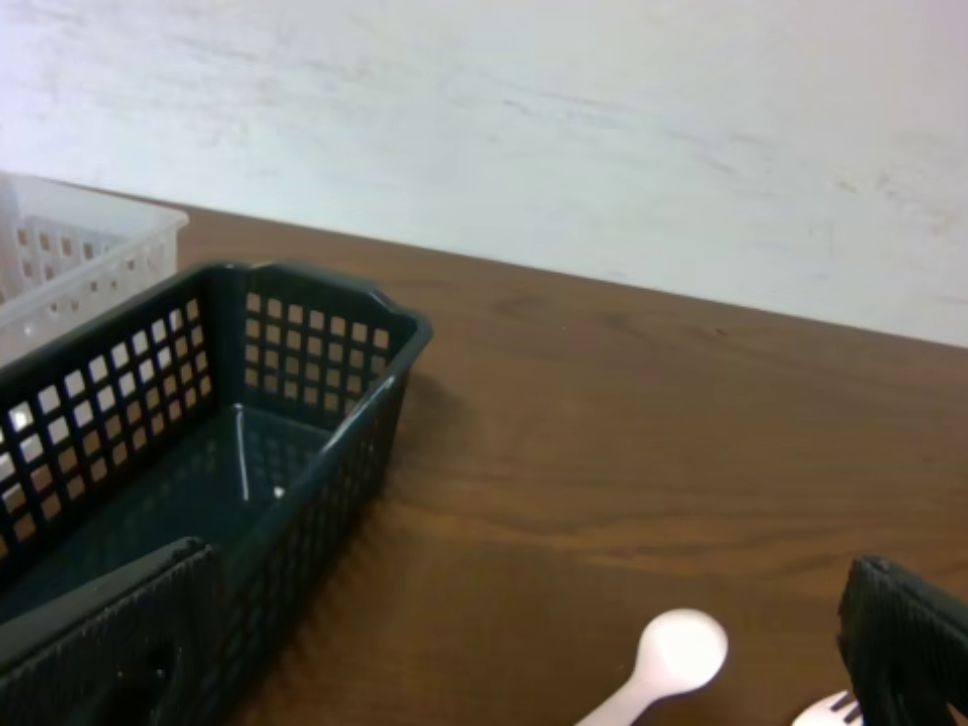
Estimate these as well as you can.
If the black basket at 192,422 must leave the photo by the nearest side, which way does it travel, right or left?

Left

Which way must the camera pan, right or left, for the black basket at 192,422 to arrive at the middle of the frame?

Left

